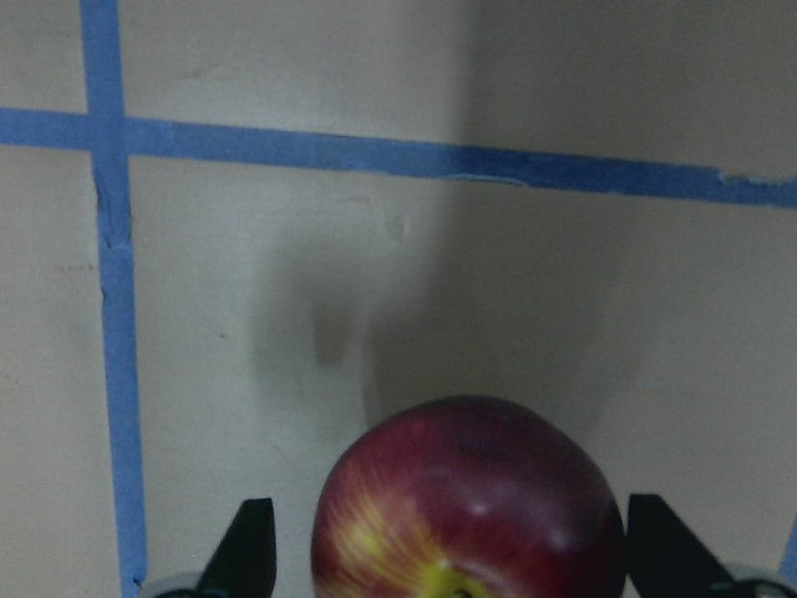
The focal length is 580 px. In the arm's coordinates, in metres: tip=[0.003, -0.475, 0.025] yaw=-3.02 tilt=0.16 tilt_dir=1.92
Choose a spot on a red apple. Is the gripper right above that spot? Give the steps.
Red apple: at (463, 498)
Going straight down, the gripper lands at: (446, 508)
Error right in the picture ≈ 0.002 m
Error up in the picture ≈ 0.021 m
Picture right, in the arm's axes = (cos(yaw), sin(yaw)) = (cos(-3.02), sin(-3.02)) = (-0.993, -0.121)
Picture up, in the arm's axes = (-sin(yaw), cos(yaw)) = (0.121, -0.993)
Move = error right * picture right + error up * picture up = 0.002 * (-0.993, -0.121) + 0.021 * (0.121, -0.993) = (0.001, -0.021) m
Goal = tip + move = (0.003, -0.475) + (0.001, -0.021) = (0.004, -0.496) m
Length of the move = sqrt(0.001^2 + (-0.021)^2) = 0.021 m
Lined up (within 0.02 m)? 0.021 >= 0.02, so no
